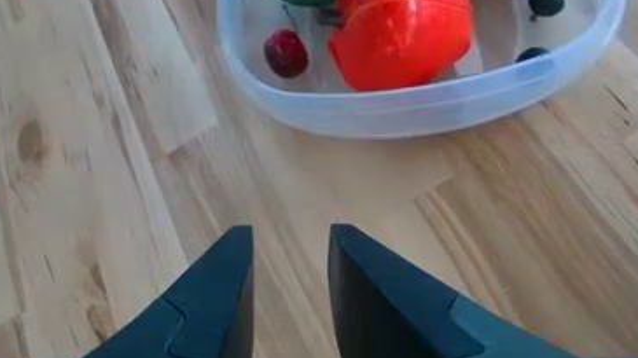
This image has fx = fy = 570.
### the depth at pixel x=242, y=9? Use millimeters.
323 mm or so.

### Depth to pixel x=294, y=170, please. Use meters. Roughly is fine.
That's 0.28 m.

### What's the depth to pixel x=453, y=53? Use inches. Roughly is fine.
I'd estimate 10 in.

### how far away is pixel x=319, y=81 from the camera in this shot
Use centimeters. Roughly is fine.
About 30 cm from the camera.

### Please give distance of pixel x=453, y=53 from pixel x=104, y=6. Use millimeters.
That's roughly 240 mm.

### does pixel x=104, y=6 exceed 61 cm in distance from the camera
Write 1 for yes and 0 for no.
0

